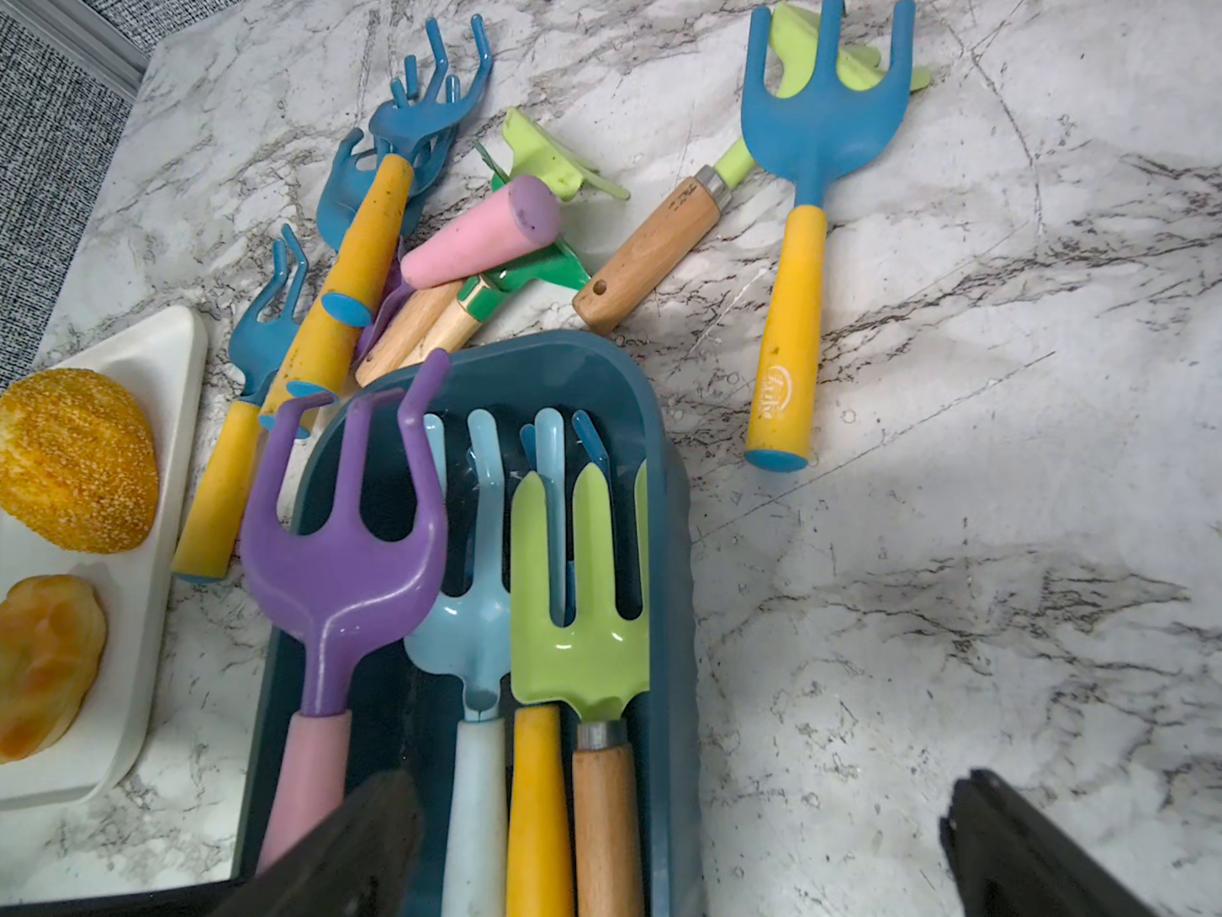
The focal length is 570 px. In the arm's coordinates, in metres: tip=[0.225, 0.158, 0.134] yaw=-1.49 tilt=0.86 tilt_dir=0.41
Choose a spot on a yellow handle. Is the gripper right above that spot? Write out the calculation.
Yellow handle: at (789, 355)
Where the gripper would land: (804, 753)
Gap right in the picture ≈ 0.007 m, after correcting for the viewing angle (in raw pixels, the point is left of the landing spot)
Gap up in the picture ≈ 0.137 m
Picture right, in the arm's axes = (cos(yaw), sin(yaw)) = (cos(-1.49), sin(-1.49)) = (0.081, -0.997)
Picture up, in the arm's axes = (-sin(yaw), cos(yaw)) = (0.997, 0.081)
Move = gap right * picture right + gap up * picture up = 0.007 * (0.081, -0.997) + 0.137 * (0.997, 0.081) = (0.137, 0.004) m
Goal = tip + move = (0.225, 0.158) + (0.137, 0.004) = (0.362, 0.162) m
Distance to move = sqrt(0.137^2 + 0.004^2) = 0.137 m
Lined up (within 0.02 m)? 0.137 >= 0.02, so no
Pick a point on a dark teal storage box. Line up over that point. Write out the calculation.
Dark teal storage box: at (564, 369)
Where the gripper would land: (804, 753)
Gap right in the picture ≈ -0.076 m
Gap up in the picture ≈ 0.131 m
Picture right, in the arm's axes = (cos(yaw), sin(yaw)) = (cos(-1.49), sin(-1.49)) = (0.081, -0.997)
Picture up, in the arm's axes = (-sin(yaw), cos(yaw)) = (0.997, 0.081)
Move = gap right * picture right + gap up * picture up = -0.076 * (0.081, -0.997) + 0.131 * (0.997, 0.081) = (0.124, 0.086) m
Goal = tip + move = (0.225, 0.158) + (0.124, 0.086) = (0.349, 0.244) m
Distance to move = sqrt(0.124^2 + 0.086^2) = 0.151 m
Lined up already (within 0.02 m)? 0.151 >= 0.02, so no
